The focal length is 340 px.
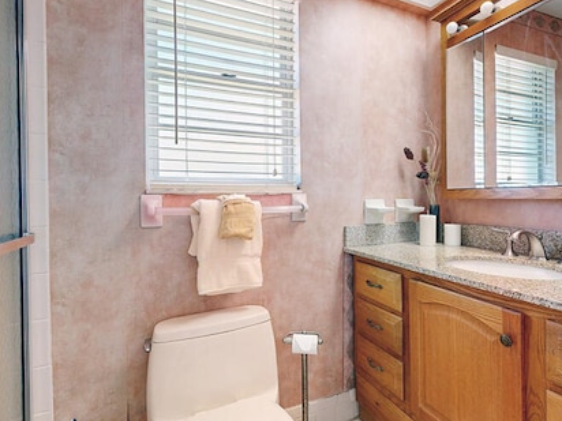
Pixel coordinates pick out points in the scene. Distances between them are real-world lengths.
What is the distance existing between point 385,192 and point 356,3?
103 cm

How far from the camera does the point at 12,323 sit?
1196mm

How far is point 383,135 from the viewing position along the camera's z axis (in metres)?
1.83

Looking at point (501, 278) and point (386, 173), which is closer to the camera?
point (501, 278)

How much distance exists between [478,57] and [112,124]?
1722 millimetres

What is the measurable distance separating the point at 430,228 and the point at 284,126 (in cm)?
92

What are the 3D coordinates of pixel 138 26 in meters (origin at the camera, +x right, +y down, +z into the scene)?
(-0.56, -0.74, 1.37)

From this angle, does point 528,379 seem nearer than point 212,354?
Yes

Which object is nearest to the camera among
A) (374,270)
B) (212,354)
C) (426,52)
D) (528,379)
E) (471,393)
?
(528,379)

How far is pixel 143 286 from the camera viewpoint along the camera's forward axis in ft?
4.67

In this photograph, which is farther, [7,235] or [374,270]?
[374,270]

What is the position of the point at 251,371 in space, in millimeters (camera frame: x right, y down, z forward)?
(-106, 624, 1363)

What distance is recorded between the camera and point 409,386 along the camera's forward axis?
54.6 inches

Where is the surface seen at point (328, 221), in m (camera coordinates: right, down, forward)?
(0.25, 0.05, 1.72)

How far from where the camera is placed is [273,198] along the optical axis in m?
1.61

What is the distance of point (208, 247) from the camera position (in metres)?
1.36

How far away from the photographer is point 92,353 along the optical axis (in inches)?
53.8

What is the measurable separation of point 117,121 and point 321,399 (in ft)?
5.20

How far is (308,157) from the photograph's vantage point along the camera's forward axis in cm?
167

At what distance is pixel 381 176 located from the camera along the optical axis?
72.2 inches

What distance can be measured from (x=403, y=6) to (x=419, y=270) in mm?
1499

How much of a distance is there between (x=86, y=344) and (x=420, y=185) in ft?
5.85

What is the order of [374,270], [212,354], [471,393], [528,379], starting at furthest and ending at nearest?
[374,270] > [212,354] > [471,393] > [528,379]
